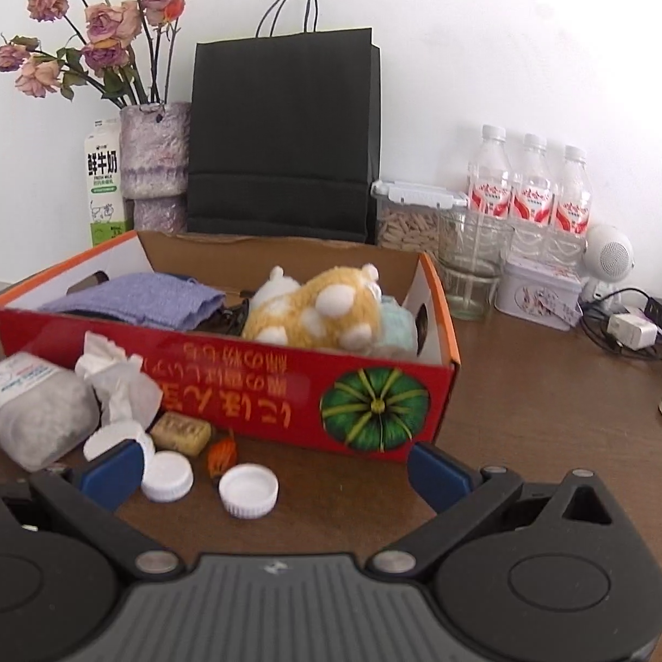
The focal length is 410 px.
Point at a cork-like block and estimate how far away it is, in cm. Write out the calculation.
Position in the image: (181, 432)
Endpoints: (153, 425), (208, 442)
Apparent size = √((208 - 153)² + (442 - 425)²) = 58 px
Actual size ≈ 3.5 cm
Distance from the camera = focal length · actual size / apparent size = 410 · 3.5 / 58 = 24.7 cm
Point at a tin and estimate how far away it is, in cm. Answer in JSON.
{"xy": [539, 292], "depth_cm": 40.3}
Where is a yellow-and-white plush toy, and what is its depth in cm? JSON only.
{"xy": [319, 309], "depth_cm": 25.1}
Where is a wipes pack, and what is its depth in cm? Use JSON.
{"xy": [31, 406], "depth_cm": 20.2}
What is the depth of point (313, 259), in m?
0.413
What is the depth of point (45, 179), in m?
0.769
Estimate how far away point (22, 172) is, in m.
0.786
